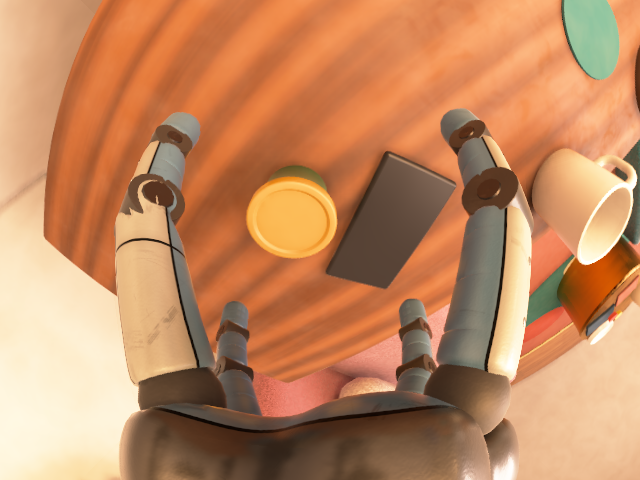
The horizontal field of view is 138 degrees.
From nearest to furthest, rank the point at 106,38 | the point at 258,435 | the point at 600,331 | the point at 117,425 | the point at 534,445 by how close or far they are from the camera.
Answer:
the point at 258,435 < the point at 106,38 < the point at 117,425 < the point at 600,331 < the point at 534,445

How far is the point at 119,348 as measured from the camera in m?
0.805

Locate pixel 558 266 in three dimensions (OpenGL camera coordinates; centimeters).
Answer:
(182.0, -20.2, -144.4)

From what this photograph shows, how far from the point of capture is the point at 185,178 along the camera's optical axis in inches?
8.37

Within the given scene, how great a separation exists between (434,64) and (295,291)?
0.861 ft

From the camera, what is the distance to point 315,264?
0.894ft

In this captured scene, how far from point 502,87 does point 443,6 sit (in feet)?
0.271

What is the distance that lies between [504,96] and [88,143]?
0.388m

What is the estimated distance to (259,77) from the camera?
0.165 m

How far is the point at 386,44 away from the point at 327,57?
1.73 inches

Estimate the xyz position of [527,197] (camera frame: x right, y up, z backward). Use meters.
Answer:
(0.221, 0.045, -0.220)

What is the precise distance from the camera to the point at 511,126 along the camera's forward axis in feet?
0.585

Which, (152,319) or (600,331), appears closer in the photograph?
(152,319)

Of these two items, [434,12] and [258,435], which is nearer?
[258,435]

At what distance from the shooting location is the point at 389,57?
156 mm

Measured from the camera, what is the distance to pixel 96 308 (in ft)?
2.672

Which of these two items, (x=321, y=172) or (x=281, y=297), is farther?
(x=281, y=297)

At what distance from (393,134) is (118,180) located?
0.859ft

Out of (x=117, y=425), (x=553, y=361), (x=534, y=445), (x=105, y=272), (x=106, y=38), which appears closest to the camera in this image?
(x=106, y=38)

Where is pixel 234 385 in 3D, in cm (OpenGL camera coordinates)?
(-3.9, -6.7, -10.5)

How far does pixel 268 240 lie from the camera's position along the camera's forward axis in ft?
0.642

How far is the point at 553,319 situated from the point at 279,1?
3115mm

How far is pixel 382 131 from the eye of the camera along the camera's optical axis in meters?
0.191
